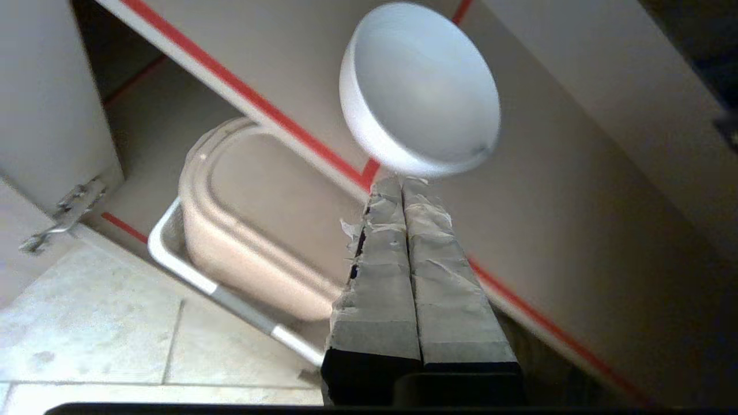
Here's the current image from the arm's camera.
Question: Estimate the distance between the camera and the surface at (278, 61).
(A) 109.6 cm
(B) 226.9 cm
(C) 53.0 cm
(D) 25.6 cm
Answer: (D) 25.6 cm

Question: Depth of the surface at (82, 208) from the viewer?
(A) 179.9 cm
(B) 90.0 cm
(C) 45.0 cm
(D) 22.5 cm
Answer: (C) 45.0 cm

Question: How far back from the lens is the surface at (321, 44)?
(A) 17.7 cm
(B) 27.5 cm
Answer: (B) 27.5 cm

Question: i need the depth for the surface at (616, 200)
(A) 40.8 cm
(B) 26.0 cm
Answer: (A) 40.8 cm

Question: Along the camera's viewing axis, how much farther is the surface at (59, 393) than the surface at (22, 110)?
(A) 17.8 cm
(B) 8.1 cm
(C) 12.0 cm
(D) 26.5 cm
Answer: (D) 26.5 cm

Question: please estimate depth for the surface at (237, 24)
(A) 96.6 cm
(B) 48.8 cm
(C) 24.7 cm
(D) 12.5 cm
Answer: (C) 24.7 cm

